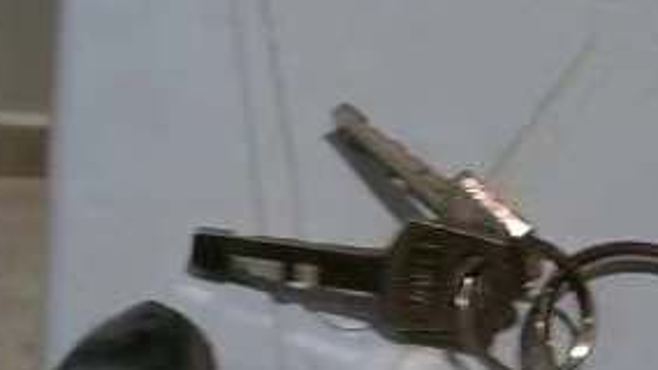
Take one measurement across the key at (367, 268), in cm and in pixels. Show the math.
Physical span ≈ 3.8 cm
Edges: (209, 229), (512, 305)
Span in the image = √((512 − 209)² + (305 − 229)²) = 312 px
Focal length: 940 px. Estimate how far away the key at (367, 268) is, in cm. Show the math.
Depth = focal length × physical span / span in the image = 940 × 3.8 / 312 = 11.4 cm
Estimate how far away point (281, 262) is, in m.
0.11
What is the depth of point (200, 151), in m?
0.12
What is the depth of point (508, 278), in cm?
11.6
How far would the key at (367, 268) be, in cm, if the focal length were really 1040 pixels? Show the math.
Depth = focal length × physical span / span in the image = 1040 × 3.8 / 312 = 12.7 cm
